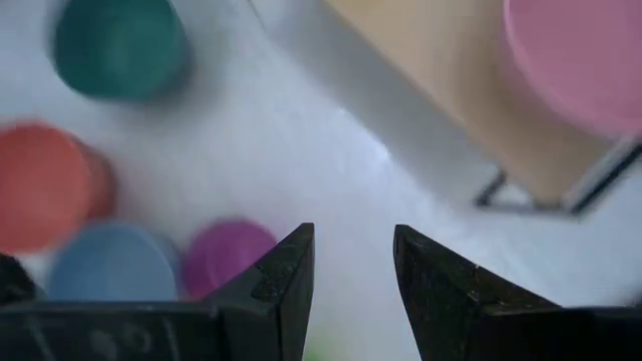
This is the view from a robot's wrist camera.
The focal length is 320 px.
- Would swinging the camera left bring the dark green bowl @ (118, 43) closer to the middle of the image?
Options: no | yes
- yes
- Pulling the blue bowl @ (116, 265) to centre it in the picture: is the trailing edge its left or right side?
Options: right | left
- left
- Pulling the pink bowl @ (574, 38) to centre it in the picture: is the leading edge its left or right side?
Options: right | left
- left
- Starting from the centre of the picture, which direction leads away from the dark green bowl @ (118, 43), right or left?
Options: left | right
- right
